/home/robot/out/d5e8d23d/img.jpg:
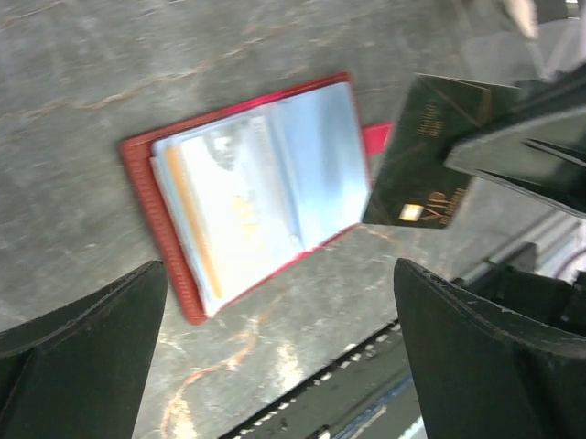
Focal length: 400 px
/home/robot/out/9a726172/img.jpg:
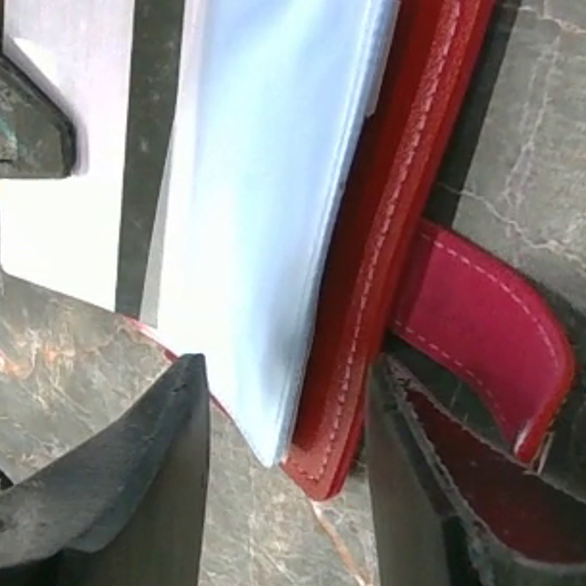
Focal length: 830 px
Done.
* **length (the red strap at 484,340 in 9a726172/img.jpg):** 3 centimetres
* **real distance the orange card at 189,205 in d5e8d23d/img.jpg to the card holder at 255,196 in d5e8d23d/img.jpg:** 4 centimetres
